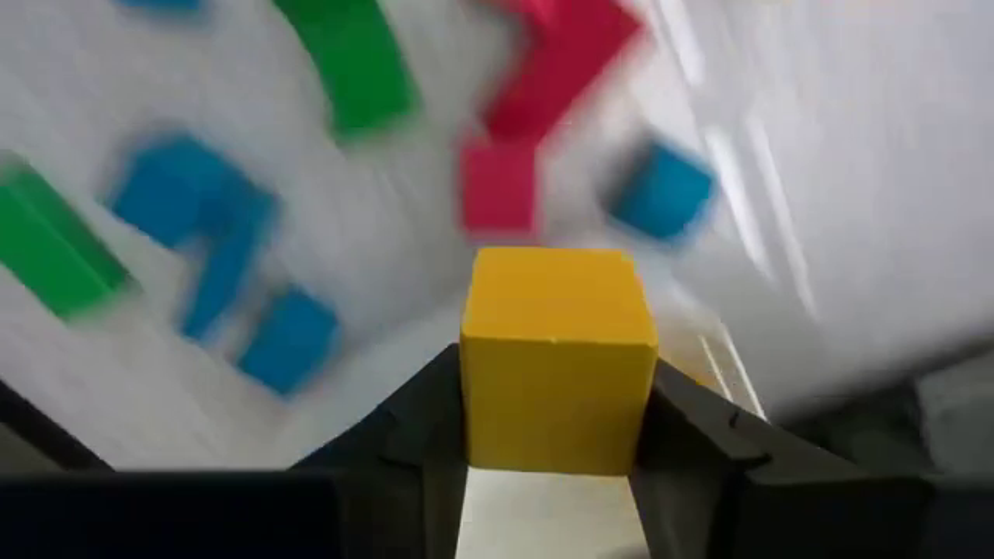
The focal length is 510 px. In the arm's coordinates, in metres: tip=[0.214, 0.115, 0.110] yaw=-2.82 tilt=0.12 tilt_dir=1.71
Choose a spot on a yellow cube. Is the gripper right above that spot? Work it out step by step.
Yellow cube: at (555, 357)
Spot straight below the gripper: (544, 364)
Gap right in the picture ~ -0.002 m
Gap up in the picture ~ 0.021 m
Picture right, in the arm's axes = (cos(yaw), sin(yaw)) = (cos(-2.82), sin(-2.82)) = (-0.949, -0.316)
Picture up, in the arm's axes = (-sin(yaw), cos(yaw)) = (0.316, -0.949)
Move = gap right * picture right + gap up * picture up = -0.002 * (-0.949, -0.316) + 0.021 * (0.316, -0.949) = (0.009, -0.019) m
Target = tip + move = (0.214, 0.115) + (0.009, -0.019) = (0.223, 0.096) m
Distance to move = sqrt(0.009**2 + (-0.019)**2) = 0.021 m
Lined up (within 0.02 m)? 0.021 >= 0.02, so no
